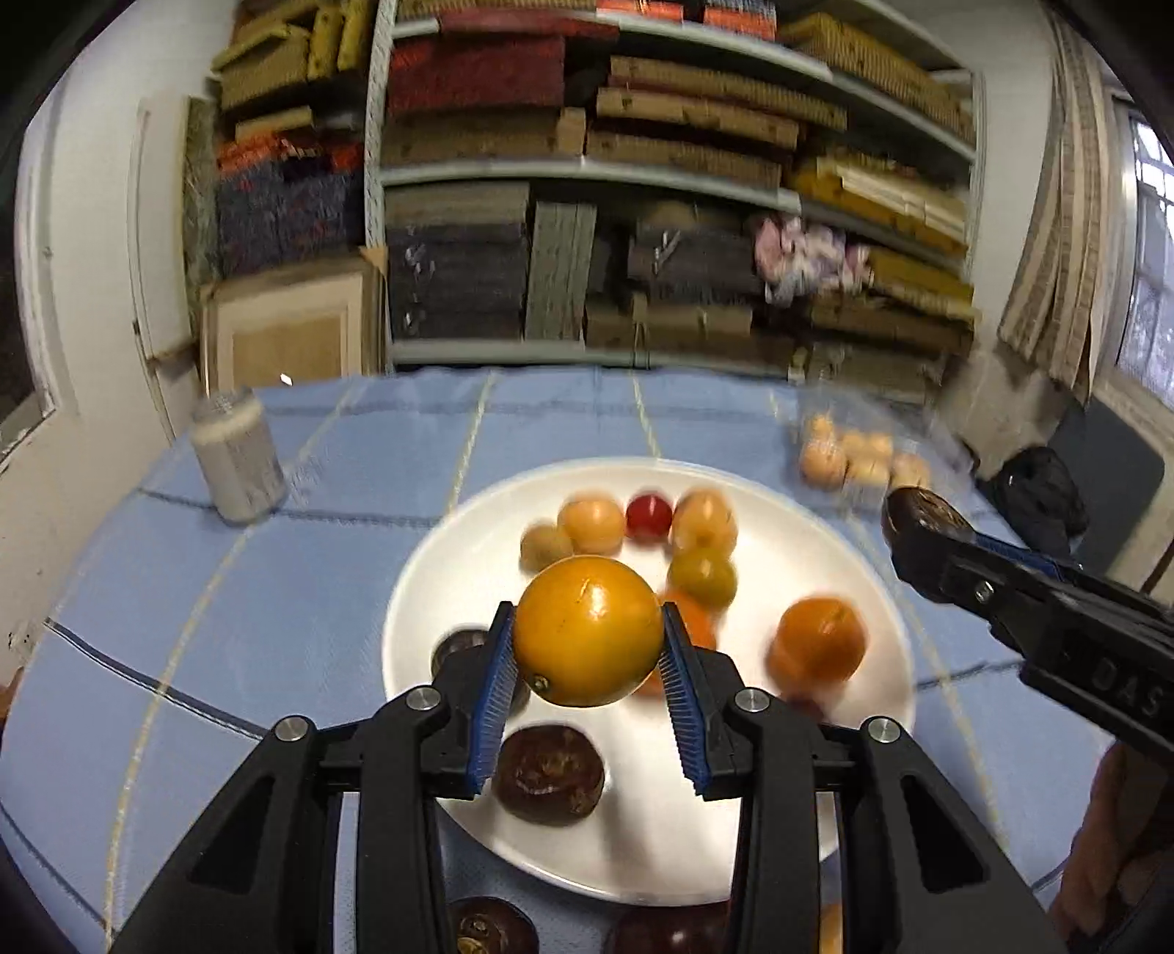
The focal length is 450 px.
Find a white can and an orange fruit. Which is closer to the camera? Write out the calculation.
White can: at (230, 428), depth ≈ 23.2 cm
Orange fruit: at (588, 630), depth ≈ 9.6 cm
Compare the depths: 9.6 < 23.2
Closer to the camera: orange fruit
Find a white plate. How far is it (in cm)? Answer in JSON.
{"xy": [654, 842], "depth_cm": 13.7}
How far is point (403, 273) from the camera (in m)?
1.055
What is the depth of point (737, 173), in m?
0.920
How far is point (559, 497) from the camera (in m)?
0.280
